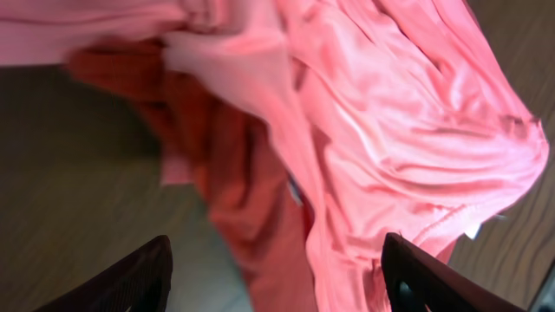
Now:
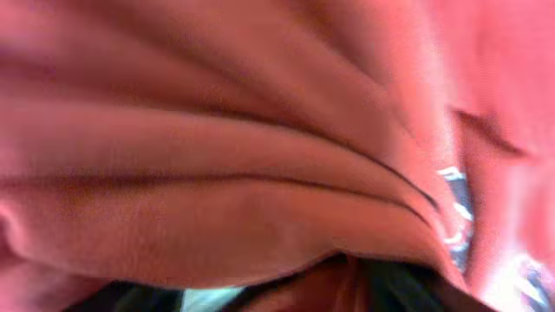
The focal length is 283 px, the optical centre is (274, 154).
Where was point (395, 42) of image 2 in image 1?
out of view
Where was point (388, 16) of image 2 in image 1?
out of view
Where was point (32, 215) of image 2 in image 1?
out of view
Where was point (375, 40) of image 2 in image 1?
out of view
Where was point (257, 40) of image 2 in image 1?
out of view
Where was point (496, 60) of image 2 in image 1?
out of view
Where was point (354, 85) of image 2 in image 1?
out of view
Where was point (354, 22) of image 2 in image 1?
out of view
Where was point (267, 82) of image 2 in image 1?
out of view
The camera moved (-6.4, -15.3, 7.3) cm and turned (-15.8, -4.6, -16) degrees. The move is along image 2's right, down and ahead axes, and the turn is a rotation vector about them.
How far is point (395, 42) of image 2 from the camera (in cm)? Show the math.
Same point in image 1: out of view, so can't triangulate
Estimated depth ~ 8.0 cm
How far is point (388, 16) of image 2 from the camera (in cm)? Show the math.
Same point in image 1: out of view, so can't triangulate
Estimated depth ~ 7.8 cm
